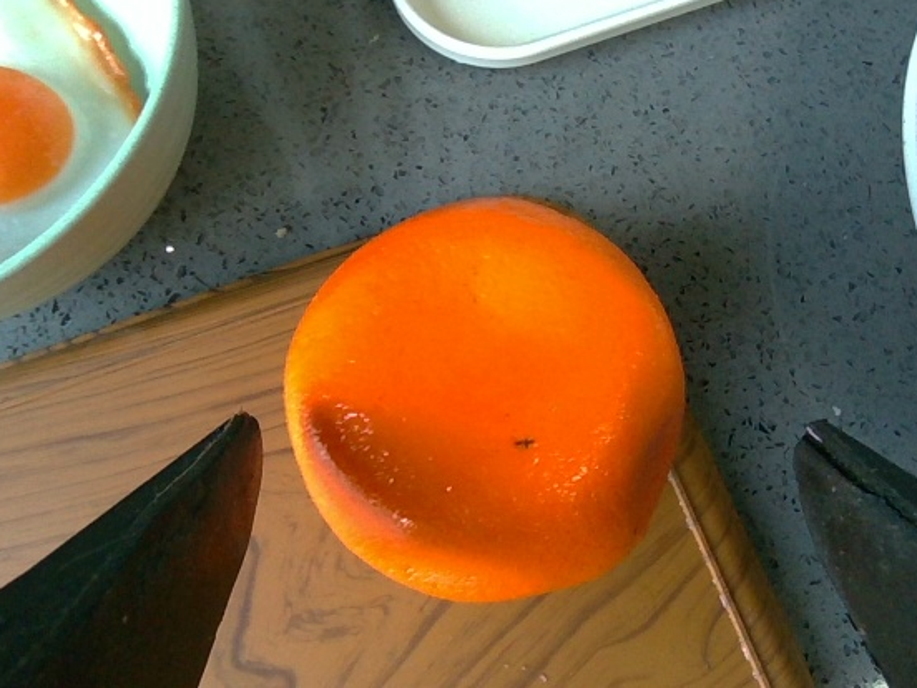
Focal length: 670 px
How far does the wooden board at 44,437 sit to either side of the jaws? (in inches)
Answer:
left by 4.2
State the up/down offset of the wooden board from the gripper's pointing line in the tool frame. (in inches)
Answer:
down by 1.4
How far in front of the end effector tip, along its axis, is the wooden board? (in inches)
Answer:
1.6
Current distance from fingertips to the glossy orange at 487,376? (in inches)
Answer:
0.4
